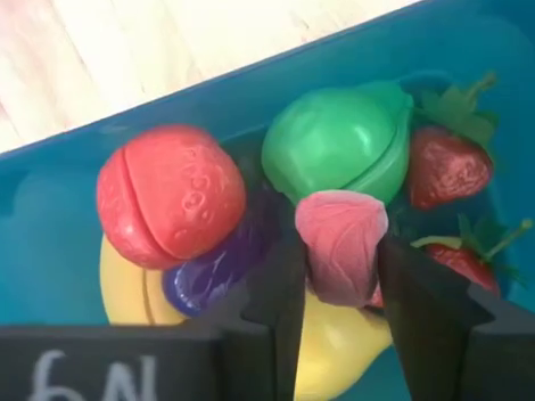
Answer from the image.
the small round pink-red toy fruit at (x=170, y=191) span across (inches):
1.6
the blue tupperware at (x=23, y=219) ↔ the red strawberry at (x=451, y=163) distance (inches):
6.0
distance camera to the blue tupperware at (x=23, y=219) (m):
0.128
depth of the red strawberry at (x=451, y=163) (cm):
13.4
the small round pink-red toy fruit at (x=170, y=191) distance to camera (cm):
9.7
